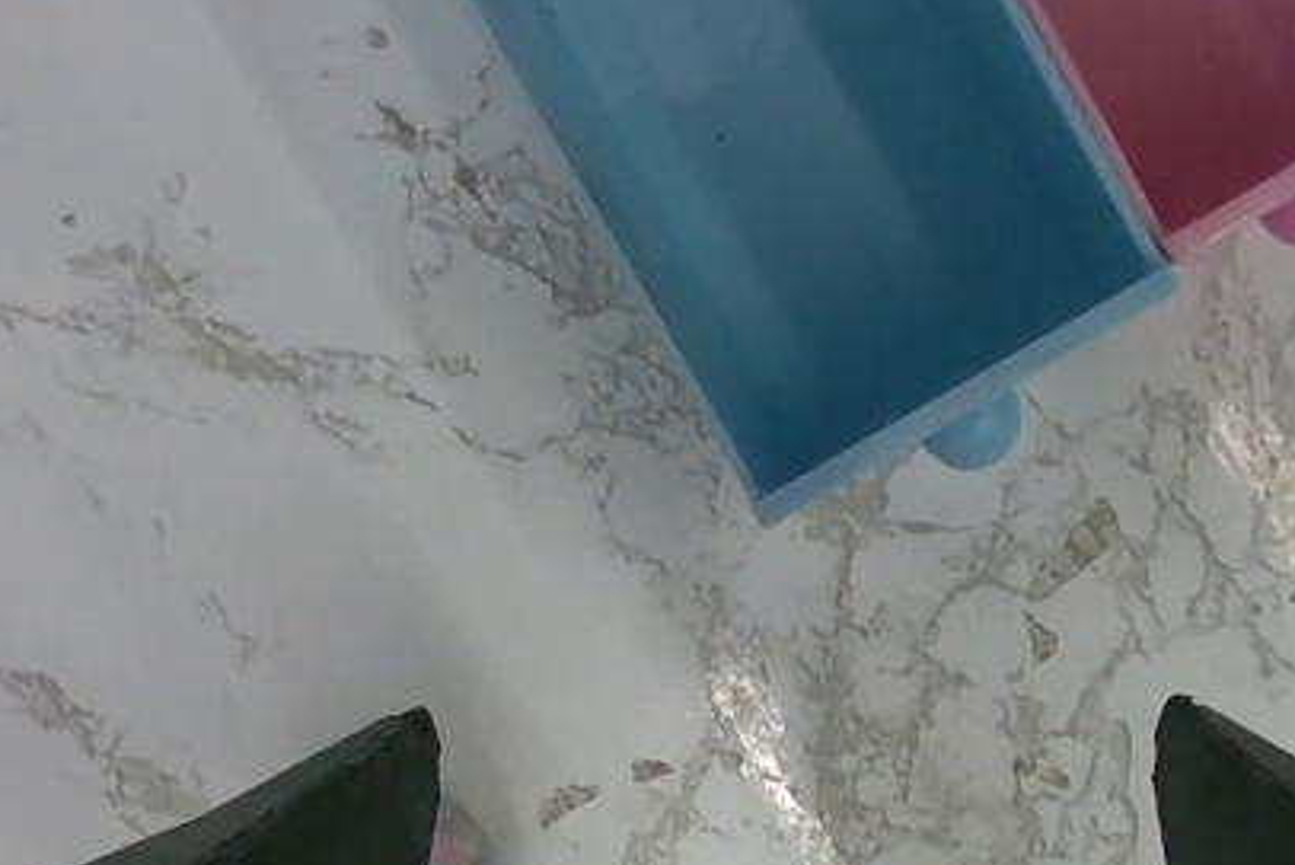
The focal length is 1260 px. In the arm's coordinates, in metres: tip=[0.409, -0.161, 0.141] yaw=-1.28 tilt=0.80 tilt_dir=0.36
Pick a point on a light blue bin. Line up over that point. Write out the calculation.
Light blue bin: at (770, 39)
Where the gripper would land: (842, 621)
Offset right in the picture ≈ -0.014 m
Offset up in the picture ≈ 0.122 m
Picture right, in the arm's axes = (cos(yaw), sin(yaw)) = (cos(-1.28), sin(-1.28)) = (0.287, -0.958)
Picture up, in the arm's axes = (-sin(yaw), cos(yaw)) = (0.958, 0.287)
Move = offset right × picture right + offset up × picture up = -0.014 × (0.287, -0.958) + 0.122 × (0.958, 0.287) = (0.113, 0.048) m
Goal = tip + move = (0.409, -0.161) + (0.113, 0.048) = (0.522, -0.113) m
Length of the move = √(0.113² + 0.048²) = 0.123 m
Lined up before the move (within 0.02 m)? 0.123 ≥ 0.02, so no
